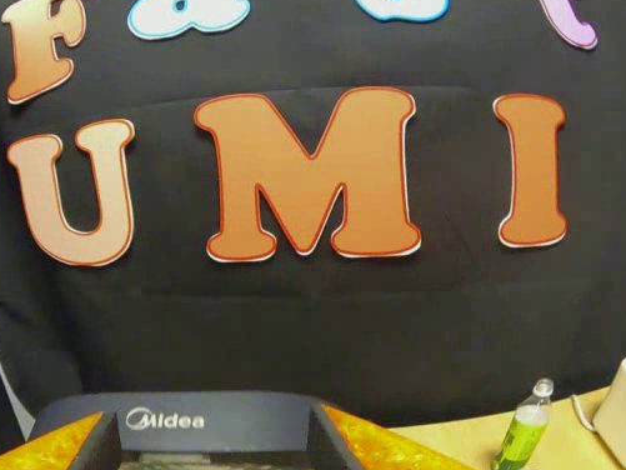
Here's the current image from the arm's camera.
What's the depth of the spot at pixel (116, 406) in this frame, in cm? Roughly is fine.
16

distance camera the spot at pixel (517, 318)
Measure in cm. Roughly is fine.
66

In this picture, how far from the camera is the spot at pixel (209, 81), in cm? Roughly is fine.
63

